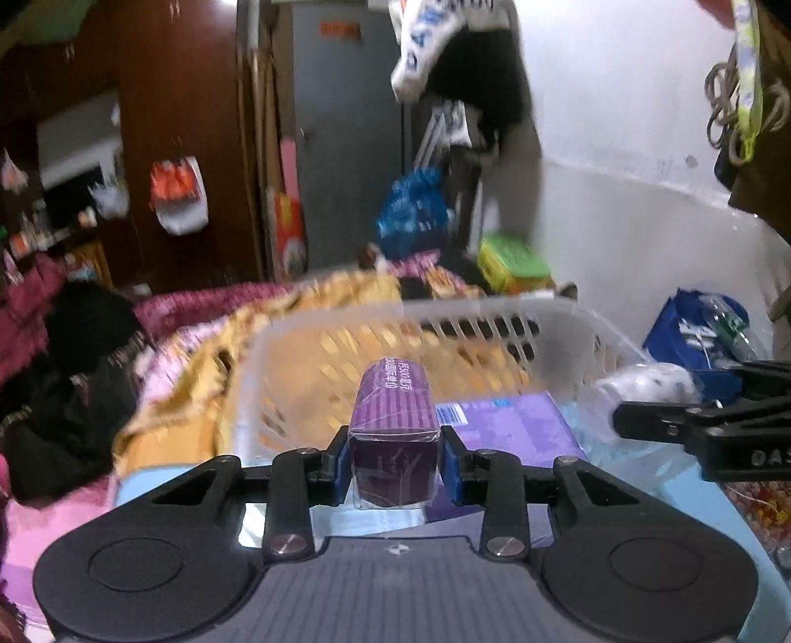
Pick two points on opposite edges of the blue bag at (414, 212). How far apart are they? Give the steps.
Real span ≈ 29.8 cm
Edges: (376, 220), (446, 207)
Apparent span = √((446 - 376)² + (220 - 207)²) = 71 px
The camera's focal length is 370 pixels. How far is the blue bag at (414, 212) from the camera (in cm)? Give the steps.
Distance from the camera = focal length · real span / apparent span = 370 · 29.8 / 71 = 155.3 cm
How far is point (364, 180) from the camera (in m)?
2.354
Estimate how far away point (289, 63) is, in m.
1.770
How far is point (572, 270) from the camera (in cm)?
100.7
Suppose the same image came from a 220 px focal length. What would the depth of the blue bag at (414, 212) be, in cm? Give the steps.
Distance from the camera = focal length · real span / apparent span = 220 · 29.8 / 71 = 92.3 cm
